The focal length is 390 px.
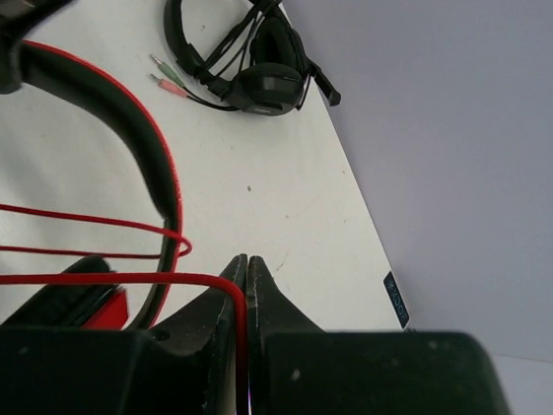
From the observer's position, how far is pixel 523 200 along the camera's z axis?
0.525 meters

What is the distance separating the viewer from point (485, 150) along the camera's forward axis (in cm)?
52.4

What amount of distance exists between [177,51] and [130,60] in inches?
2.08

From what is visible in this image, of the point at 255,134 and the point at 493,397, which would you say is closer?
the point at 493,397

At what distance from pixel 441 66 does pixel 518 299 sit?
0.370 m

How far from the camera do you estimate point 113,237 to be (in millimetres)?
372

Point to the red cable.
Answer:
[95,278]

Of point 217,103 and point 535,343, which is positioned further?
point 535,343

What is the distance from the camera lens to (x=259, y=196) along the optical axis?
1.669 ft

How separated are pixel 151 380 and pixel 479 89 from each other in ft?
1.821

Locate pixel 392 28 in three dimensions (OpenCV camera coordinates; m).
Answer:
(0.154, -0.237, 0.521)

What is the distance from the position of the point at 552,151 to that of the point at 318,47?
1.132 ft

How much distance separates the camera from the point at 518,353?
2.095 ft

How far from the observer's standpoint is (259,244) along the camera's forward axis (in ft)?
1.634

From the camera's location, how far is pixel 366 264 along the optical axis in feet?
2.150

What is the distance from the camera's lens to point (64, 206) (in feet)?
1.130

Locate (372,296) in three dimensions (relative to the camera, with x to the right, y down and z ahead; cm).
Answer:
(16.2, 15.1, 65.6)
